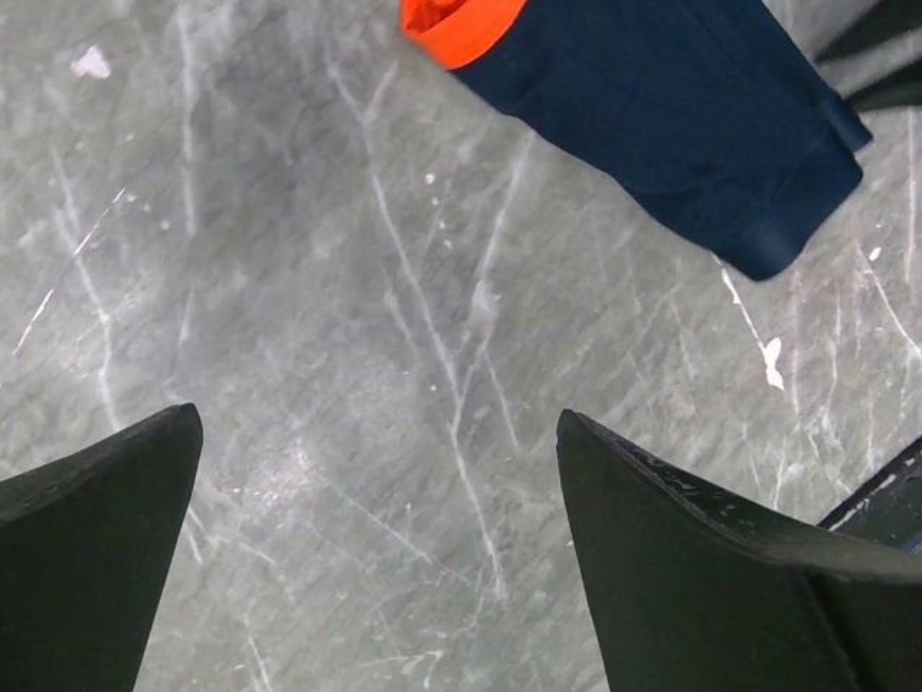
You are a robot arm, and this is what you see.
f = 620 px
Where is the orange waistband left-right relative to the gripper fingers, and how far? Answer in mm. Roughly is fine.
Answer:
Around 25 millimeters to the right.
Quick check: fingertips to the navy cloth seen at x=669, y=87, along the approach axis, how far? Answer in mm. Roughly is fine.
Answer:
About 183 millimeters.
What left-right shift would put the TCP in line with the navy cloth? Answer in mm. Roughly is fine.
Answer:
I'd say 123 millimeters to the right.
280 millimeters forward along the gripper axis — would that still leave it short of the orange waistband? Write 1 for yes and 0 for no.
Answer:
0
